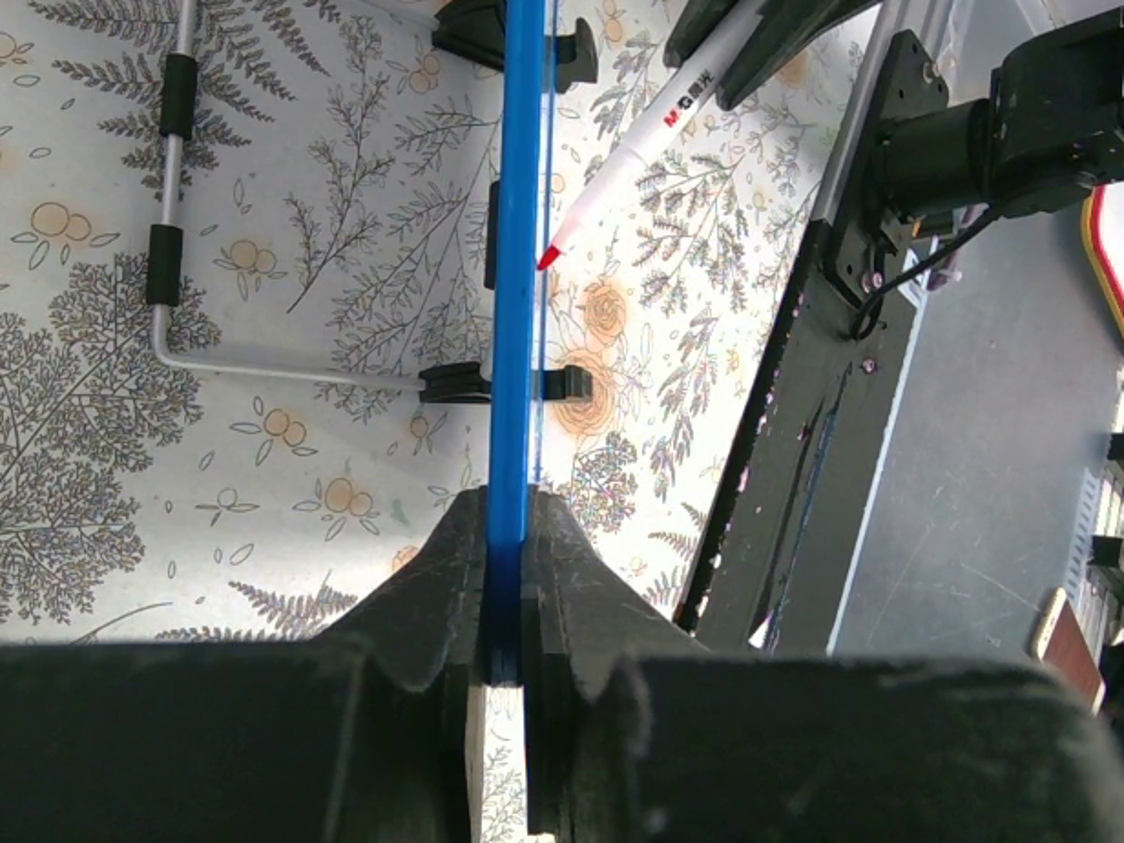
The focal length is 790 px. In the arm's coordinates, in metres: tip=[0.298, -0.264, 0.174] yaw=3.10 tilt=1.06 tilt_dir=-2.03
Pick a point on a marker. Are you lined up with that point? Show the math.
Marker: pixel (681, 99)
Spot straight below the gripper: (257, 486)
Error right in the image ≈ 0.048 m
Error up in the image ≈ 0.094 m
Image right, in the arm's axes = (cos(yaw), sin(yaw)) = (cos(3.10), sin(3.10)) = (-0.999, 0.042)
Image up, in the arm's axes = (-sin(yaw), cos(yaw)) = (-0.042, -0.999)
Move = error right · image right + error up · image up = 0.048 · (-0.999, 0.042) + 0.094 · (-0.042, -0.999) = (-0.052, -0.092) m
Target = tip + move = (0.298, -0.264) + (-0.052, -0.092) = (0.246, -0.356) m
Length of the move = √((-0.052)² + (-0.092)²) = 0.106 m
Lined up (within 0.02 m)? 0.106 ≥ 0.02, so no
